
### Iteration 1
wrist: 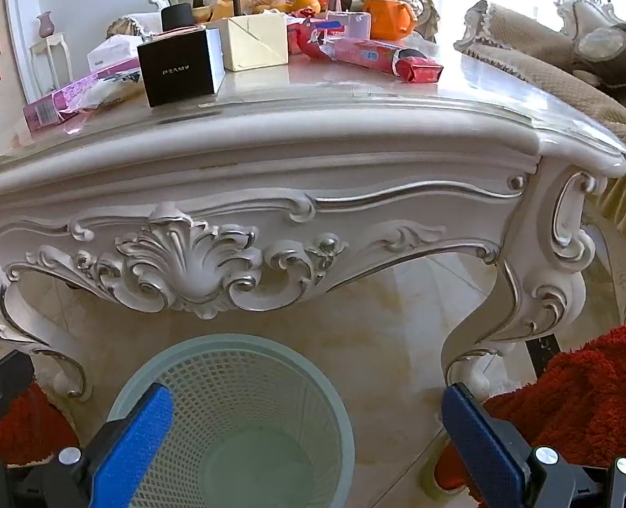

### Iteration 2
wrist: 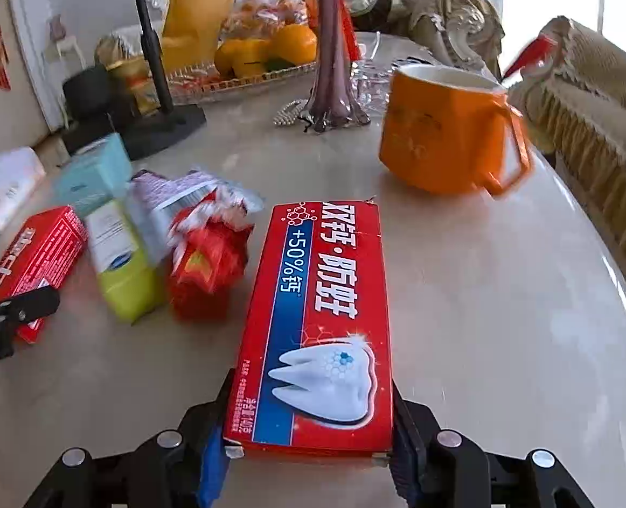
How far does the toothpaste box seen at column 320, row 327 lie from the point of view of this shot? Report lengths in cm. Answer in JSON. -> {"estimate_cm": 10.4}
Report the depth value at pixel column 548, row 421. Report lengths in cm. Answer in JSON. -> {"estimate_cm": 10.2}
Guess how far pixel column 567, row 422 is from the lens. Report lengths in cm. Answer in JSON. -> {"estimate_cm": 9.9}
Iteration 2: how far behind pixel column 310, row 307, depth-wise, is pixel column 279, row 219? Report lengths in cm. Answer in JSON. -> {"estimate_cm": 3.2}
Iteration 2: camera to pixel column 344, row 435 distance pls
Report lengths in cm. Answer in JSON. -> {"estimate_cm": 8.0}
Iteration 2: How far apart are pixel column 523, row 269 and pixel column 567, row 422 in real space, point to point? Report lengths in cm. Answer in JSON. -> {"estimate_cm": 9.4}
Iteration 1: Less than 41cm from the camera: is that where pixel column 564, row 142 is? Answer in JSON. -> {"estimate": true}
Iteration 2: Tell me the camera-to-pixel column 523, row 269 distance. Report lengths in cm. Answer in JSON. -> {"estimate_cm": 16.7}
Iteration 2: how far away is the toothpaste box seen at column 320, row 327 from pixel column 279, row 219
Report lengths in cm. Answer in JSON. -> {"estimate_cm": 5.6}
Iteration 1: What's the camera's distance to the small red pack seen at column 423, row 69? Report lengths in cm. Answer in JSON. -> {"estimate_cm": 17.8}
